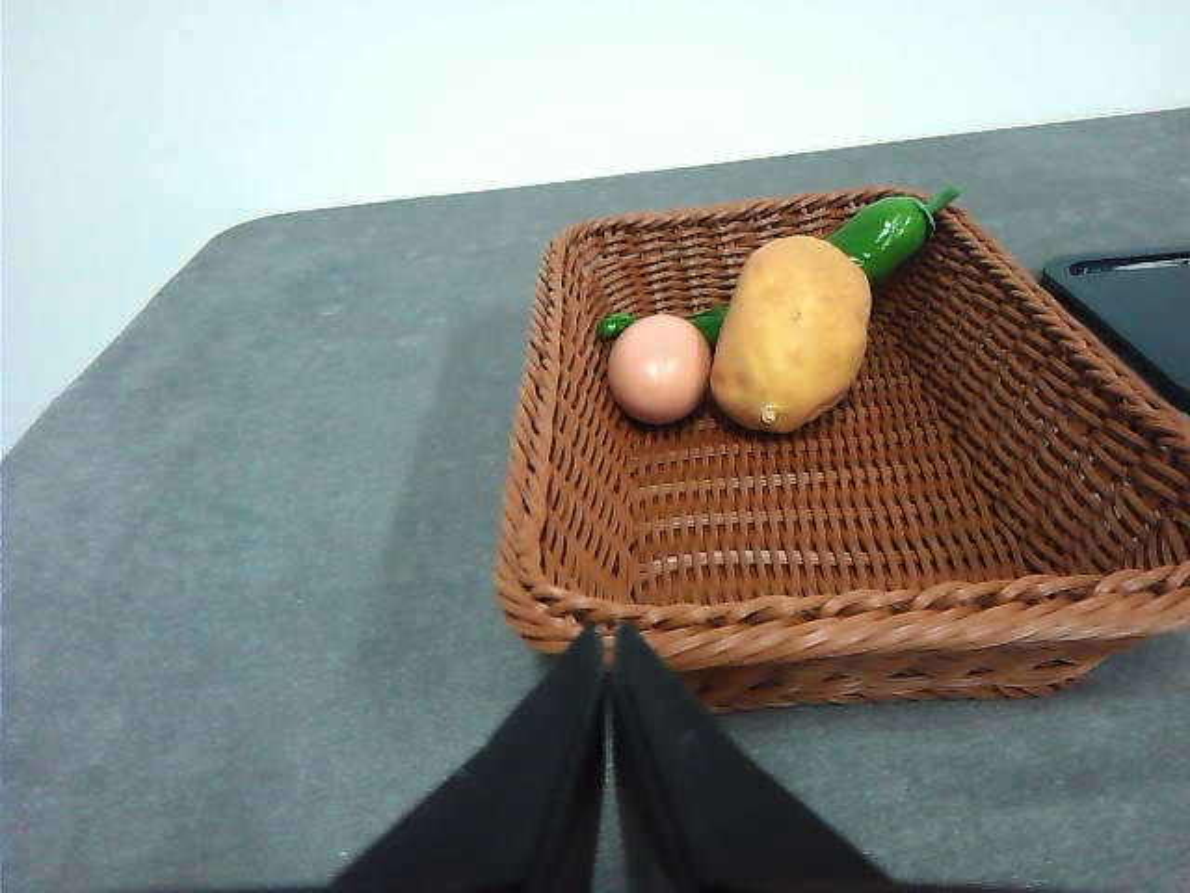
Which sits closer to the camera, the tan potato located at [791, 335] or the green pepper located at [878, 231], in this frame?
The tan potato

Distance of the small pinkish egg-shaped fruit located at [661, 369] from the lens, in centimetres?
Approximately 33.6 cm

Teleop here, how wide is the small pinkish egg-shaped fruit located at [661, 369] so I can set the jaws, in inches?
Approximately 1.6 in

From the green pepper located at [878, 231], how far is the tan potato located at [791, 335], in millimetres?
Approximately 111 mm

